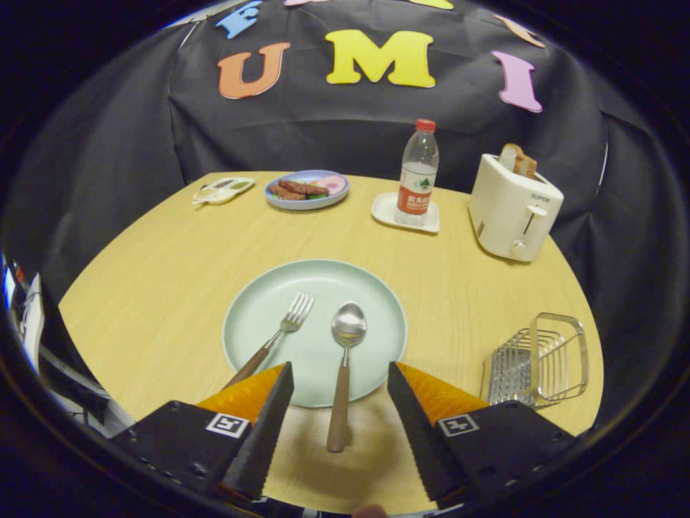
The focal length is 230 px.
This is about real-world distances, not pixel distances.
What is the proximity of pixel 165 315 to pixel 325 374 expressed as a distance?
0.872ft

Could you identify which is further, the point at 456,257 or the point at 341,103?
the point at 341,103

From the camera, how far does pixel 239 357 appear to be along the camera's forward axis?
212mm

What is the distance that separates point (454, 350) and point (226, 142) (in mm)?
1031

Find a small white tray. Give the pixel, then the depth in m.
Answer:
(223, 190), 0.566 m

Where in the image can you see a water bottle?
[418,172]

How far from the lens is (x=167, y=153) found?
69.0cm

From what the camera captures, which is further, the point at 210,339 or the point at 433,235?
the point at 433,235

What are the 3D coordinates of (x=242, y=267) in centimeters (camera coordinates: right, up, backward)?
(-16.6, -1.5, -35.0)

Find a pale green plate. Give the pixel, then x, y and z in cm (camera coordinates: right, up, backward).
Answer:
[251, 324], at (-11.2, -8.9, -25.3)

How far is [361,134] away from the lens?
654 mm

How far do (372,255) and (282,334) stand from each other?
19.9 centimetres

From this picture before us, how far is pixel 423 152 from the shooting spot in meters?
0.322

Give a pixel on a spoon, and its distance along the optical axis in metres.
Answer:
[343, 360], 0.216 metres

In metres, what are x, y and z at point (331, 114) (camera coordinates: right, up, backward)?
(-0.043, 0.547, -0.621)

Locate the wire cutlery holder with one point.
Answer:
(543, 360)

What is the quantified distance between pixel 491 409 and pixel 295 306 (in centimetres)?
25.0

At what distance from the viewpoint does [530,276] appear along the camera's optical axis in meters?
0.312

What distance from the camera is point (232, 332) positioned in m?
0.236

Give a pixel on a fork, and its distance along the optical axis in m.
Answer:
(290, 325), 0.252 m

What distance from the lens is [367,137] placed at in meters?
0.655

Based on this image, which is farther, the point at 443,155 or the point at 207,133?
the point at 207,133

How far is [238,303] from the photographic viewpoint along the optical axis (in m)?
0.262
